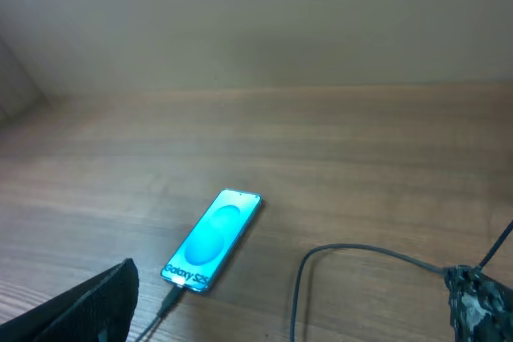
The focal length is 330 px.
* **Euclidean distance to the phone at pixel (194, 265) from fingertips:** 31.7 centimetres
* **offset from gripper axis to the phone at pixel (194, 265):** left: 11.8 centimetres, down: 19.6 centimetres
